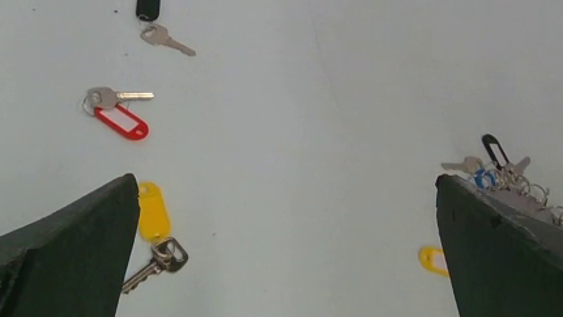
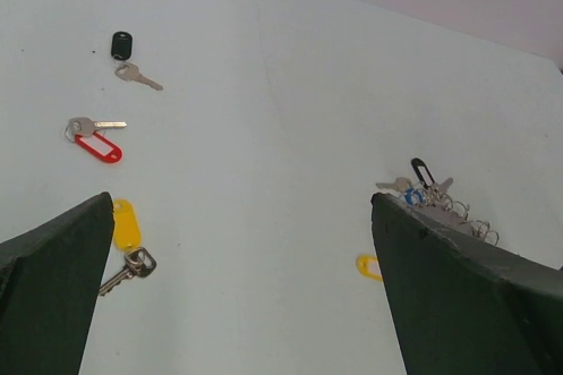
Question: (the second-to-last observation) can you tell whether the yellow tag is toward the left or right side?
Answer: Left.

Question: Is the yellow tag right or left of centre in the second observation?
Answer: Left.

